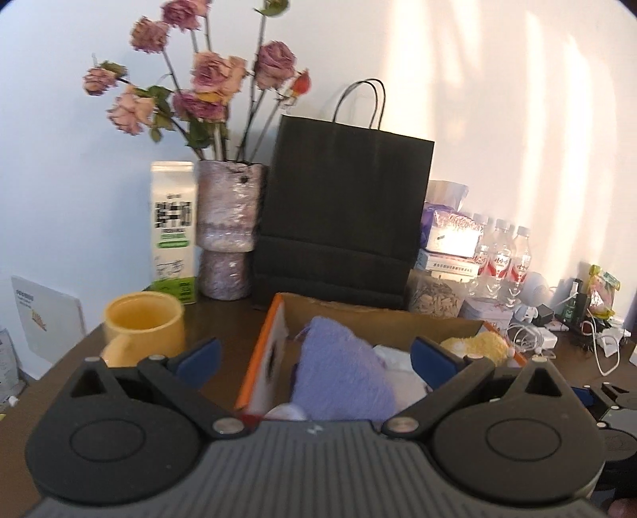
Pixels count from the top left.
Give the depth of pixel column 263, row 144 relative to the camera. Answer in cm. 51.6
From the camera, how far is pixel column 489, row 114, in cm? 50.0
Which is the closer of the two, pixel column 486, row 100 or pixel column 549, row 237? pixel column 486, row 100
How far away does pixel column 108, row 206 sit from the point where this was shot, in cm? 57.4
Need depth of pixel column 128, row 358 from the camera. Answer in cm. 24.9
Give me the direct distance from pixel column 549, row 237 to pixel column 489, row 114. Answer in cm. 33.9
